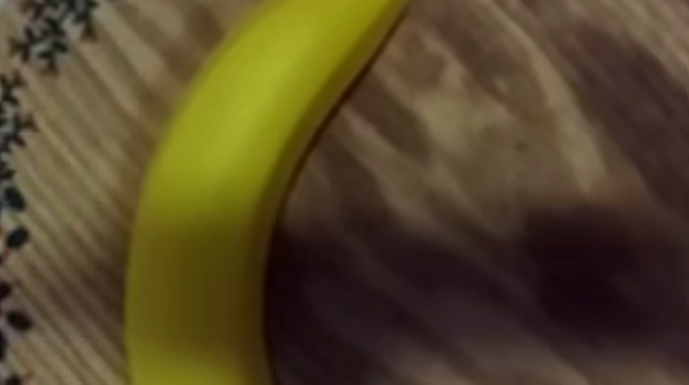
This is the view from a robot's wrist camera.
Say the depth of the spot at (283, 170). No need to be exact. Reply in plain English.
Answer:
Depth: 8 in.
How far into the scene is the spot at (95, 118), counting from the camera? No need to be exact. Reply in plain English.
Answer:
That's 9 in.
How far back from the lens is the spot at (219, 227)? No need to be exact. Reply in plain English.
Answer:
It's roughly 8 in from the lens.
